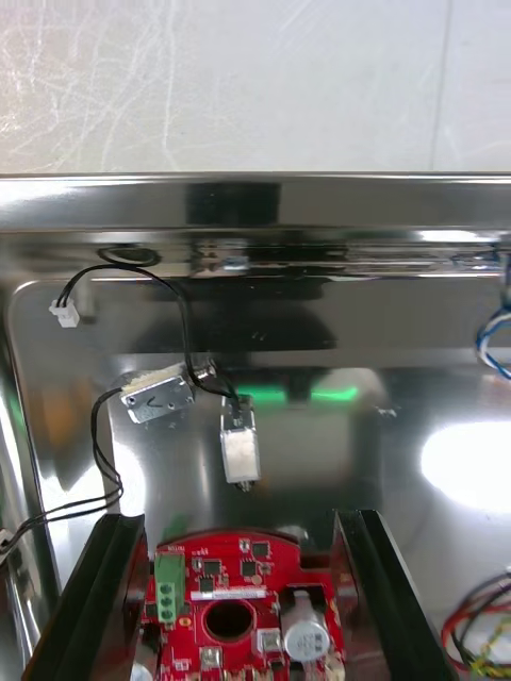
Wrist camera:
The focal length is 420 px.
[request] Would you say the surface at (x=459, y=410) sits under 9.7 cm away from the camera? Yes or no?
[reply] No.
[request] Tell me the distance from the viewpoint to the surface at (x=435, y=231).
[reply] Roughly 9.6 cm.
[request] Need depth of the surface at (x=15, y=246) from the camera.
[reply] It's roughly 11.1 cm from the lens.
